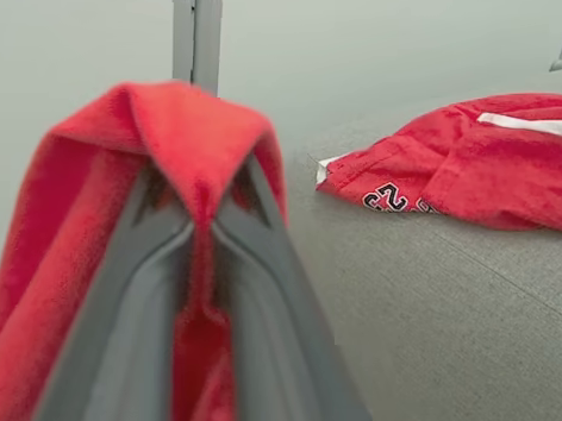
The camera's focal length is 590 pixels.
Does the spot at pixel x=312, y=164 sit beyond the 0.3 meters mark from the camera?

Yes

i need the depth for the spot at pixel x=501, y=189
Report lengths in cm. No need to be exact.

52 centimeters

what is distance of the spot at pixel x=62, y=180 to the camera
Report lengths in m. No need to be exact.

0.09 meters

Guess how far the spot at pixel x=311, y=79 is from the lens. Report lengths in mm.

964 millimeters

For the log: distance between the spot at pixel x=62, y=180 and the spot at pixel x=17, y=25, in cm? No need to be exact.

64 centimeters

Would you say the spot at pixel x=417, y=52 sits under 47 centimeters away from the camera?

No

